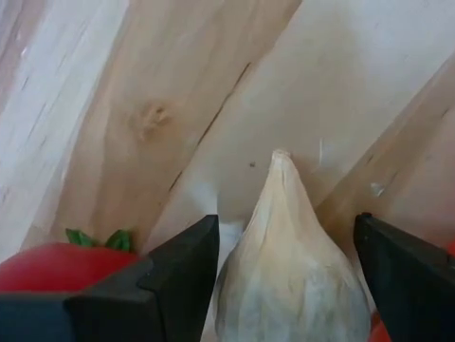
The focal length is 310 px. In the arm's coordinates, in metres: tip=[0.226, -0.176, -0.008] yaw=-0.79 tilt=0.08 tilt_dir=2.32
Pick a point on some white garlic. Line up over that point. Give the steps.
White garlic: pixel (291, 297)
Where the gripper would land: (289, 227)
Gap right in the image ≈ 0.001 m
Gap up in the image ≈ -0.008 m
Image right, in the arm's axes = (cos(yaw), sin(yaw)) = (cos(-0.79), sin(-0.79)) = (0.704, -0.710)
Image up, in the arm's axes = (-sin(yaw), cos(yaw)) = (0.710, 0.704)
Move = gap right * image right + gap up * image up = 0.001 * (0.704, -0.710) + (-0.008) * (0.710, 0.704) = (-0.005, -0.006) m
Target = tip + move = (0.226, -0.176) + (-0.005, -0.006) = (0.221, -0.182) m
Distance to move = sqrt((-0.005)^2 + (-0.006)^2) = 0.008 m
Lined up before the move (within 0.02 m)? 0.008 < 0.02, so yes
